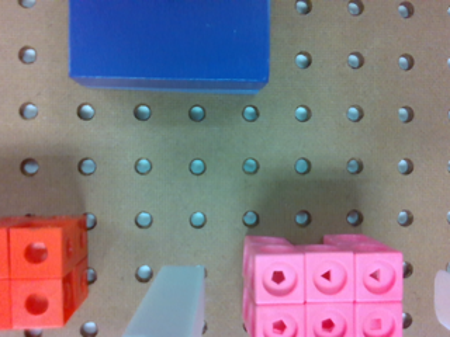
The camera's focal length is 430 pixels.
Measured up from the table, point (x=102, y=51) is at 30mm.
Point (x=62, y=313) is 38mm above the table.
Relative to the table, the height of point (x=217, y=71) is 30mm.
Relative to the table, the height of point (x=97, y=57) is 30mm.
